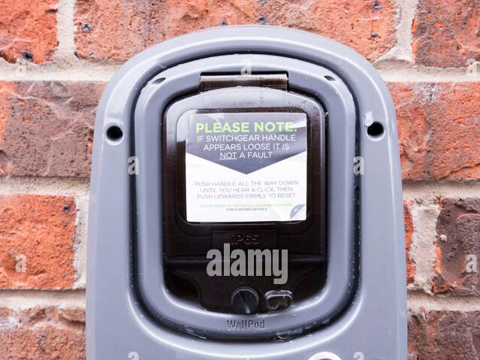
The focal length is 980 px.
* **deeper object, the red brick at (232,1) vs the warning sticker at (245,165):** The red brick.
* **depth of the grey plastic housing at (202,344):** 60cm.
* **width across the warning sticker at (245,165):** 7cm.
